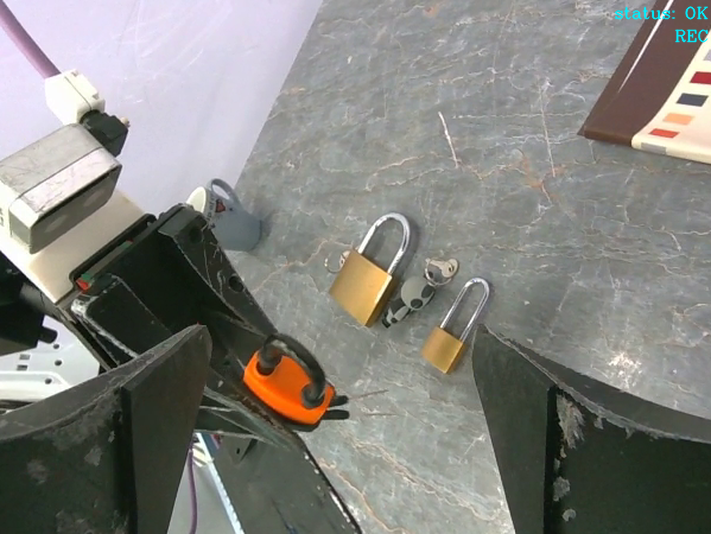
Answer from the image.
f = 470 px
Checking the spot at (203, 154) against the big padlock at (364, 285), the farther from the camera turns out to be the spot at (203, 154).
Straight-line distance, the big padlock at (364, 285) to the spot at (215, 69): 0.484 m.
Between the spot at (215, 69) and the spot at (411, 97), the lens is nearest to the spot at (411, 97).
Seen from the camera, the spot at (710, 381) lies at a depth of 0.235 m.
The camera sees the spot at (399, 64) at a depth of 0.498 m.
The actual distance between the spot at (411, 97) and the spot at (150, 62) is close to 0.413 m.
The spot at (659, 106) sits 0.288 m from the camera.
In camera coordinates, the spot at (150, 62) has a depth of 0.654 m.
